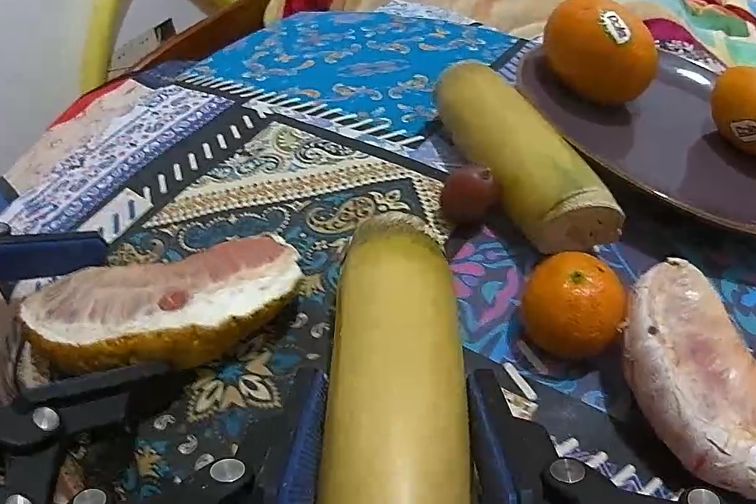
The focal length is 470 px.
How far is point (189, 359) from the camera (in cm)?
13.1
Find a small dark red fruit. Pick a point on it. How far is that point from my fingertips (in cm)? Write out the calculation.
Where the fingertips would meet: pixel (392, 400), depth ≈ 12.9 cm
Small dark red fruit: pixel (467, 194), depth ≈ 16.7 cm
Ahead = object depth − fingertip depth = 16.7 − 12.9 = 3.8 cm
Right of the fingertips ≈ 2.8 cm
Down from the fingertips ≈ -6.5 cm
Distance = √(ahead² + right² + down²) = √(3.8² + 2.8² + (-6.5)²) = 8.0 cm
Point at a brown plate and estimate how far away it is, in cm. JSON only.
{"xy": [674, 149], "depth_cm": 20.7}
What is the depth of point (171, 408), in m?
0.13
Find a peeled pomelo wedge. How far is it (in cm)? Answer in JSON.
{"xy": [719, 397], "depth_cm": 10.3}
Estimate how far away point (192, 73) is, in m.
0.29
